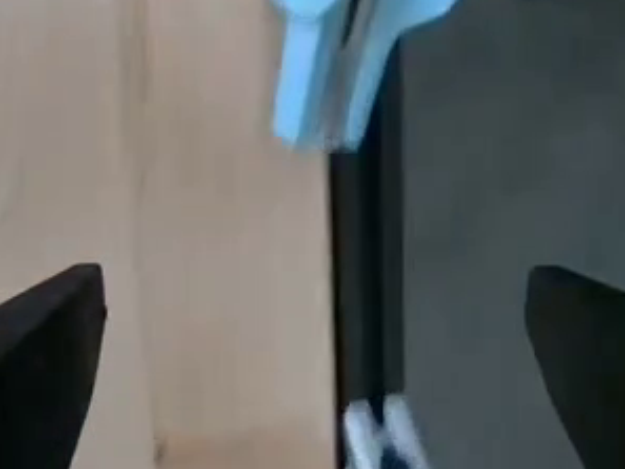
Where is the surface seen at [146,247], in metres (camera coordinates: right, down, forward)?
(-0.043, 0.003, 0.173)

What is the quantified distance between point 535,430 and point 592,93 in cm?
59.4

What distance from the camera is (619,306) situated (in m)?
0.09

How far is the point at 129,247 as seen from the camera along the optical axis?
0.17 m

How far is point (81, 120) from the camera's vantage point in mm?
159

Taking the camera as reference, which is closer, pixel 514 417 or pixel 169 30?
pixel 169 30

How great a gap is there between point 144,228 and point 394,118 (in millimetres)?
75

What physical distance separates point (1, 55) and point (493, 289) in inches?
42.81

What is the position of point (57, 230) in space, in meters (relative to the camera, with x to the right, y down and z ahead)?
(-0.063, -0.001, 0.164)

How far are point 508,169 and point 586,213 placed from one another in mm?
180

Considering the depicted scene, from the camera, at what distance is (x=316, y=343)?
199 millimetres

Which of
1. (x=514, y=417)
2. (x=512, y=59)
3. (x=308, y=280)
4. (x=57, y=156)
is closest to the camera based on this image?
(x=57, y=156)

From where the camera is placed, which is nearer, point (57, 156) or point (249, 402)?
point (57, 156)

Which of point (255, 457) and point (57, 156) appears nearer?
point (57, 156)

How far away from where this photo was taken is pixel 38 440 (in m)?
0.08

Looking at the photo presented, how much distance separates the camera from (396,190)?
7.71 inches

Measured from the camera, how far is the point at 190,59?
0.17 meters

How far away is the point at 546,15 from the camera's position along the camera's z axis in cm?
107.6

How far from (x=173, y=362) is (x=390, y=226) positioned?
71mm

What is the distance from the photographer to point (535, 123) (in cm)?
111.7

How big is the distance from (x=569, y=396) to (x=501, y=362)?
3.805 feet

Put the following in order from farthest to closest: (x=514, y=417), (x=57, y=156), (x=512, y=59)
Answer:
(x=514, y=417)
(x=512, y=59)
(x=57, y=156)

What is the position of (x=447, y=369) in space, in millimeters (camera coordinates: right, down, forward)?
(219, 221, 1168)
